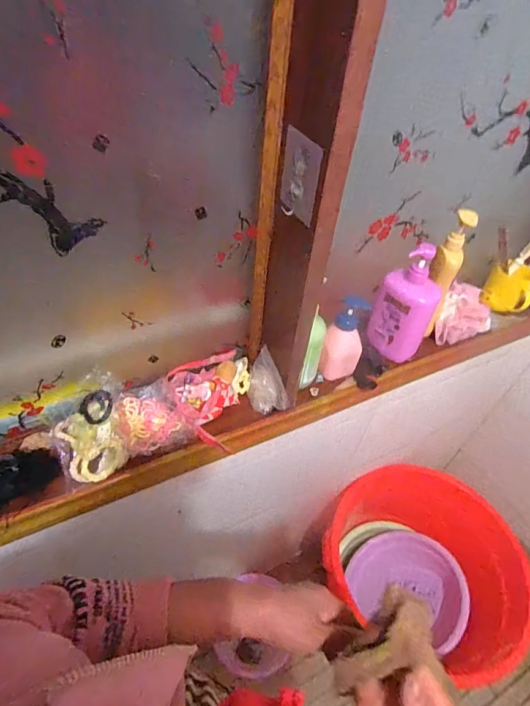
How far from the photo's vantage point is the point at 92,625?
36.8cm

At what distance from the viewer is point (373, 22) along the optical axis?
32.3 cm

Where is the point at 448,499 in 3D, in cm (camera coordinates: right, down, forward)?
(53.1, 42.3, 116.2)

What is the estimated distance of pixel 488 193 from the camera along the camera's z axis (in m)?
0.727

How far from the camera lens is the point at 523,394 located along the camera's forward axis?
48.23 inches

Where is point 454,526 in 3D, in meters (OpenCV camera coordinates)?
(0.538, 0.492, 1.142)

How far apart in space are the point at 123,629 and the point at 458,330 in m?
0.738

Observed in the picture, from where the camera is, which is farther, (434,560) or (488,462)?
(488,462)

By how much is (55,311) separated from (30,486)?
0.842 feet

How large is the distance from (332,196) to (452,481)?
1031mm

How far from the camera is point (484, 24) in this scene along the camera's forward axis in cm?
50.3

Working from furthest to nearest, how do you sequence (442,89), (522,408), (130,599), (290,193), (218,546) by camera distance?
(522,408)
(218,546)
(442,89)
(290,193)
(130,599)

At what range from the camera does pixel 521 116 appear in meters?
0.638

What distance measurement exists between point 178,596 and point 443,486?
3.226 feet

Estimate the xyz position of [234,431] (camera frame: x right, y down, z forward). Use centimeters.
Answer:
(-5.0, 12.7, 65.5)

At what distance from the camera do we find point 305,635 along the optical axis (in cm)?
42.0

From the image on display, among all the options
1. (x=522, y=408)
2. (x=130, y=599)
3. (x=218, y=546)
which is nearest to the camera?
(x=130, y=599)

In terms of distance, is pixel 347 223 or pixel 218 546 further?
pixel 218 546

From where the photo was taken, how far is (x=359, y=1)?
312 millimetres

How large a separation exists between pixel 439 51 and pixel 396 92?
6.8cm

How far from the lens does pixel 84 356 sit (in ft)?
1.956

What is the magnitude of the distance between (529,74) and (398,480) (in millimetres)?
1048

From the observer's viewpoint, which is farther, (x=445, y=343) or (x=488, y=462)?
(x=488, y=462)
